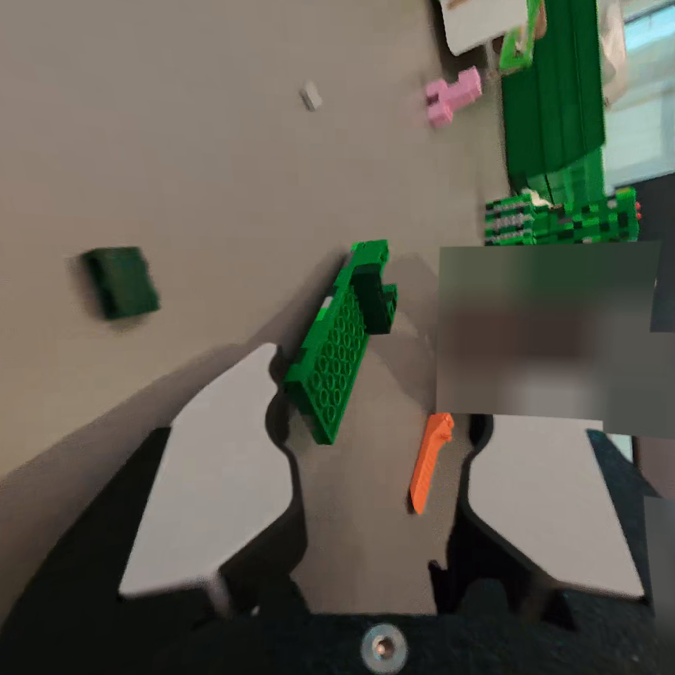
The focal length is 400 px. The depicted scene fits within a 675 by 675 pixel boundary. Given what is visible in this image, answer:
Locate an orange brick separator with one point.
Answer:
[428, 469]

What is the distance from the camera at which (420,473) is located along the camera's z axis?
231 mm

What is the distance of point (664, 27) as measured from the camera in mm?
3046

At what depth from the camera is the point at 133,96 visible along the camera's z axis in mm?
120

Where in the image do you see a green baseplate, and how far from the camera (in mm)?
(556, 107), 558 mm

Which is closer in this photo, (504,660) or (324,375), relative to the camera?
(504,660)

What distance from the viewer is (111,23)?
4.64 inches

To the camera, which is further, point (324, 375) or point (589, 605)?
point (324, 375)

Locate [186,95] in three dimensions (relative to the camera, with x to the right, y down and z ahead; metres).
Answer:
(-0.044, -0.072, 0.134)

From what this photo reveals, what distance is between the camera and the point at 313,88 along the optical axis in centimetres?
18.7

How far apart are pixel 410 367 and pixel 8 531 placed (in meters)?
0.200

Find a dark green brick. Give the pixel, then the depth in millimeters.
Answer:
[375,300], 171 millimeters

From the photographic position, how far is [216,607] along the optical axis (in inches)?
2.40

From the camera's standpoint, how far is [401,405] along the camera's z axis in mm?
230

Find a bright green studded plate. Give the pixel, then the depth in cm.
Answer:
(331, 372), 14.4 cm

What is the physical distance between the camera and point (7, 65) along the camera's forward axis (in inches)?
3.84

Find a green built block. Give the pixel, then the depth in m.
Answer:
(560,219), 0.416 m

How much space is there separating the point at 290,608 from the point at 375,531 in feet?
0.501

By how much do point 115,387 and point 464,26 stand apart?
0.391 m

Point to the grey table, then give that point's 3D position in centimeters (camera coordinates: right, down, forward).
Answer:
(163, 107), at (-4.8, -6.5, 12.7)

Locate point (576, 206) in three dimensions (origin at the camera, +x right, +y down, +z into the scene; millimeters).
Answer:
(259, -137, 412)
